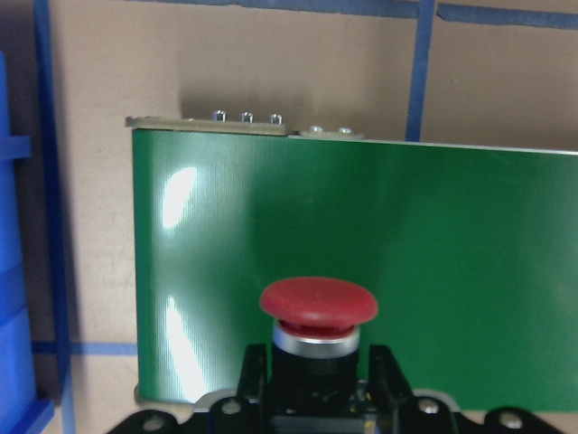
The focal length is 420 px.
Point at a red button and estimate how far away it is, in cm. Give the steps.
Location: (336, 305)
Edge pixels: (262, 309), (374, 298)
Span in the image = sqrt((374 - 262)**2 + (309 - 298)**2) = 113 px
Physical span ~ 4.2 cm
Depth = focal length * physical span / span in the image = 420 * 4.2 / 113 = 15.6 cm
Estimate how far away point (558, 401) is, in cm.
24.4
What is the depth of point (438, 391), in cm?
24.0
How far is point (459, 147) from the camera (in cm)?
21.4
